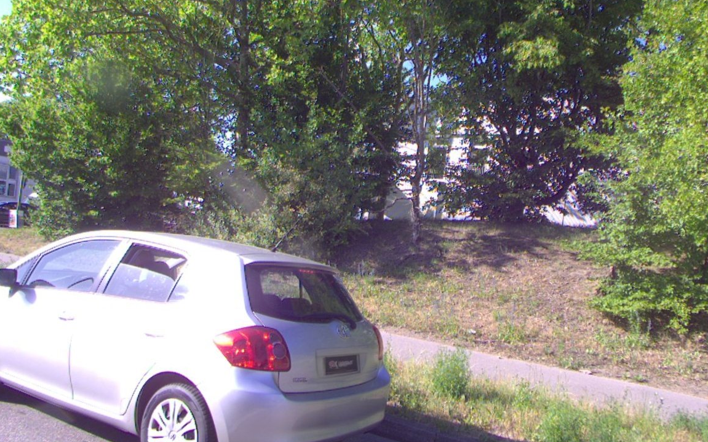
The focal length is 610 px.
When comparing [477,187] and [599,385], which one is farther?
[477,187]

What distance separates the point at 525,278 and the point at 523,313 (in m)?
1.43

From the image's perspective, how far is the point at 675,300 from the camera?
364 inches

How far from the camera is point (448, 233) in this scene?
15082 millimetres

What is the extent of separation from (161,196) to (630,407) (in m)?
14.0

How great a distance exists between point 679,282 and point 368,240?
7333 mm

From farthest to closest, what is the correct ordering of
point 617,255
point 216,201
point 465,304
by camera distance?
point 216,201
point 465,304
point 617,255

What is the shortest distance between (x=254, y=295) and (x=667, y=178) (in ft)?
26.2

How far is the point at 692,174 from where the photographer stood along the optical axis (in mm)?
9493

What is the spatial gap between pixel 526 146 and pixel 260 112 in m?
7.17

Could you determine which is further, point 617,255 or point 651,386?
point 617,255

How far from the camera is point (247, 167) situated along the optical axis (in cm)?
1470

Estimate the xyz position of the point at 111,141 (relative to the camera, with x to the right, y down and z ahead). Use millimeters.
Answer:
(-6540, -2030, 16783)

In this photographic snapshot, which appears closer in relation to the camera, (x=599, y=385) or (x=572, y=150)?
(x=599, y=385)

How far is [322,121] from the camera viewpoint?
1507 centimetres

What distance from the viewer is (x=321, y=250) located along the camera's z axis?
46.0ft

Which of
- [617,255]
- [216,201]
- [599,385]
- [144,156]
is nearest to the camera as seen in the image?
[599,385]

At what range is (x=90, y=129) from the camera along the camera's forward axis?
1628 cm

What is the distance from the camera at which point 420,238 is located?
14.4 m

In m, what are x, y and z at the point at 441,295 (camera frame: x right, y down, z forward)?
(1.71, 1.42, 11.82)

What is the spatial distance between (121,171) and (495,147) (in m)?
10.1

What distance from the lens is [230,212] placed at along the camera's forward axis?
570 inches

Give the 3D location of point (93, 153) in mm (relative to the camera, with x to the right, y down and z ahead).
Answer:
(-7347, -1786, 17519)
